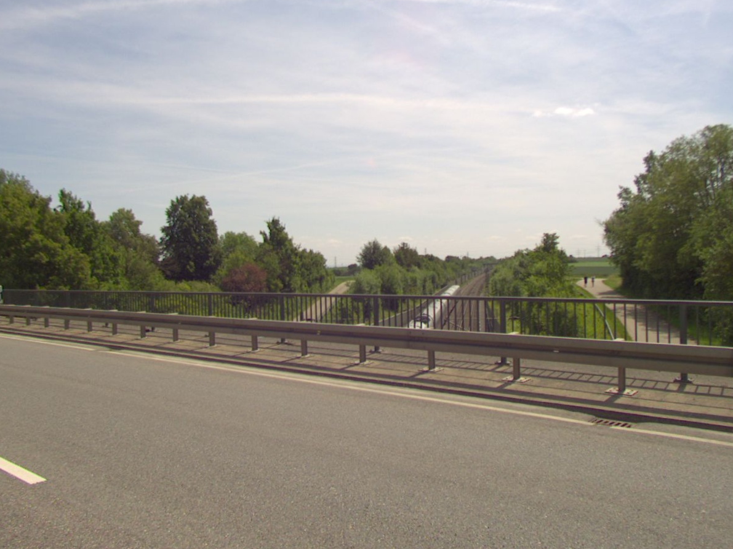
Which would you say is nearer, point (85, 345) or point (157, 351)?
point (157, 351)

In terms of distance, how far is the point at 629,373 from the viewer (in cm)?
838

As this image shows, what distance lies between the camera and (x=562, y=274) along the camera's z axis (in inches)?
2941

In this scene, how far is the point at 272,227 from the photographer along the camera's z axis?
77385 millimetres

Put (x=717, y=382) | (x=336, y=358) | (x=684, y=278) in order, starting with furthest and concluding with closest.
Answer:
1. (x=684, y=278)
2. (x=336, y=358)
3. (x=717, y=382)

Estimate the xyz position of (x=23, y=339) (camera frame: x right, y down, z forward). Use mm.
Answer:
(-8943, 1652, 15554)

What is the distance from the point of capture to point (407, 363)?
969 centimetres

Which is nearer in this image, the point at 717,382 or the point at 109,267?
the point at 717,382

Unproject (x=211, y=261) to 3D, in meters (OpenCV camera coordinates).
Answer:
(-18.43, -1.51, 71.81)

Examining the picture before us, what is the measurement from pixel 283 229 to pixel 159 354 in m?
66.9

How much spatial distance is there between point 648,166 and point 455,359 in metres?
68.0

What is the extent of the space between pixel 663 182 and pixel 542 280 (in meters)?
19.7

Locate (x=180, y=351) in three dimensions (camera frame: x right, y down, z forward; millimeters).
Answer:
(-3687, 1481, 11927)

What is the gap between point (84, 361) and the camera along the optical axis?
10.9 meters

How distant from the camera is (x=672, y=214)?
186 ft

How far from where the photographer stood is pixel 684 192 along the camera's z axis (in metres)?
56.7

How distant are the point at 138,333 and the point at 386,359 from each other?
8051mm

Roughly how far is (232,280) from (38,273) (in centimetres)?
3332

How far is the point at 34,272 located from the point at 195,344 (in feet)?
68.3

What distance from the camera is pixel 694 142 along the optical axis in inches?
2385

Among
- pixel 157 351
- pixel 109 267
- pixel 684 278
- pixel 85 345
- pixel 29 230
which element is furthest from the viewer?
pixel 684 278

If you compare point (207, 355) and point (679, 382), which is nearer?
point (679, 382)

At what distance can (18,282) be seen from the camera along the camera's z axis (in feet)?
97.8
